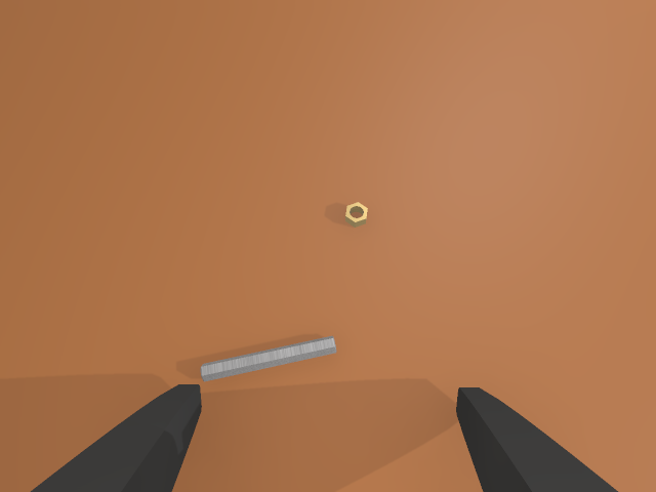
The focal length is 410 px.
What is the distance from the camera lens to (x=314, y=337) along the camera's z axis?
0.559ft

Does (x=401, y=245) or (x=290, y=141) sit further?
(x=290, y=141)

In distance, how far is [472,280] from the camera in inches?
7.10

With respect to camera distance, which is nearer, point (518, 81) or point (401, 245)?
point (401, 245)

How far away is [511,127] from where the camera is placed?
219 millimetres

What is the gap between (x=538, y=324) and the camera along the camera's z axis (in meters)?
0.171

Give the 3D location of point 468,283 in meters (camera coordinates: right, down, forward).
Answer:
(0.061, 0.016, 0.180)

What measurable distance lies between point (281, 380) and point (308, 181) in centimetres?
9.5

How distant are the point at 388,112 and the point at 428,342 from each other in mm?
126

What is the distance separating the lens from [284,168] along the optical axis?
0.210m

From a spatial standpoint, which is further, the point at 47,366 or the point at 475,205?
the point at 475,205

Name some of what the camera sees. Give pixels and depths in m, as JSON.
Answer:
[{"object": "nut", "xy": [356, 208], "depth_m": 0.195}]

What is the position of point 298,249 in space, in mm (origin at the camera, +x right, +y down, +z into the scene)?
(-13, 2, 189)

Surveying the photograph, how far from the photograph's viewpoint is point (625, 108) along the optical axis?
22.3 centimetres

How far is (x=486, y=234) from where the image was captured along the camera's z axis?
19.0 cm

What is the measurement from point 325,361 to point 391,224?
0.070 m

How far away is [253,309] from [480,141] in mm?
142

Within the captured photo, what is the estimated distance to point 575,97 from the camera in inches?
8.94
